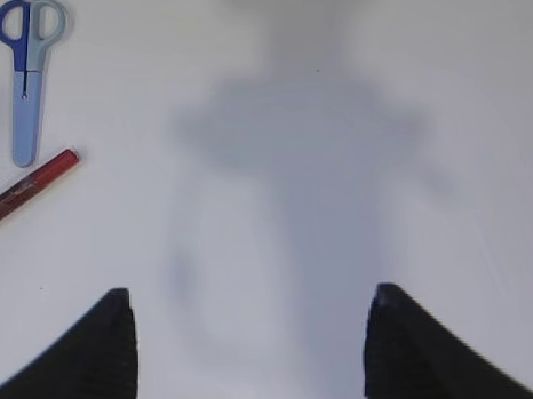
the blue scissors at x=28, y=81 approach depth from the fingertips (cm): 30.5
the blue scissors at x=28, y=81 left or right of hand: left
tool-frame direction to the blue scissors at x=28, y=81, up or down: down
